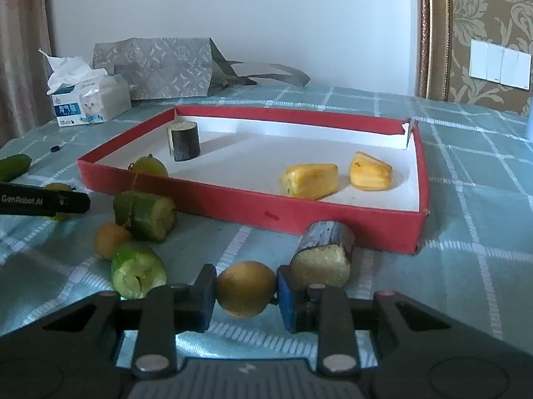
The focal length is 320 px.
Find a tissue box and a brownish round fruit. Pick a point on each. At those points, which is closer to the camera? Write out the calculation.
Tissue box: at (97, 99), depth ≈ 51.0 cm
Brownish round fruit: at (247, 286), depth ≈ 12.3 cm
Depths: 12.3 < 51.0
Answer: brownish round fruit
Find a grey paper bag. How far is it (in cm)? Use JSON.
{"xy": [159, 68], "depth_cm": 59.1}
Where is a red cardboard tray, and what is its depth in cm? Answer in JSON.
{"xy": [247, 145], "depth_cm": 37.1}
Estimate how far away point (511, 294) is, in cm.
14.9
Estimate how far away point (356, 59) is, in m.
0.74
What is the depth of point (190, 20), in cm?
82.9
